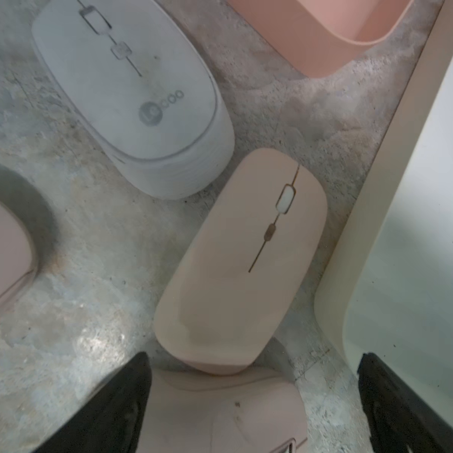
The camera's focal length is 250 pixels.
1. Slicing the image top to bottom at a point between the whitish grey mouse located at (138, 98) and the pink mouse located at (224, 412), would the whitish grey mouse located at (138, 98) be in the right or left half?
left
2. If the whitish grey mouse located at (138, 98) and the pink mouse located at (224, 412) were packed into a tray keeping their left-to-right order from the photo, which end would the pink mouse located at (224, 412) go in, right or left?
right
